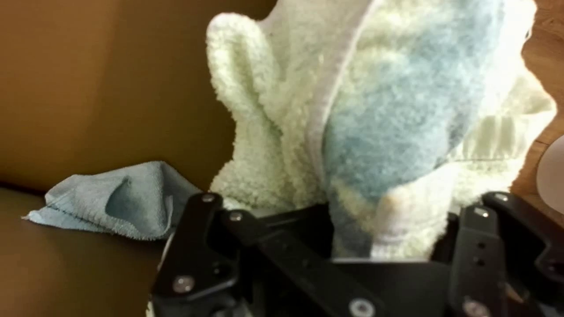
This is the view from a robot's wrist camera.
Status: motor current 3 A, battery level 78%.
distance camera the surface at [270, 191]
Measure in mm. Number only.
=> 142
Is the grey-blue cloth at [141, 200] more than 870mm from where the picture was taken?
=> no
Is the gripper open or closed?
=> The gripper is closed on something held between its jaws.
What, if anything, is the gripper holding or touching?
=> It is holding a bunched-up pale cloth with a blue patch.
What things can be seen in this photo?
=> cloths, black gripper, brown surfaces
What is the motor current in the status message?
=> The motor current is 3 A.
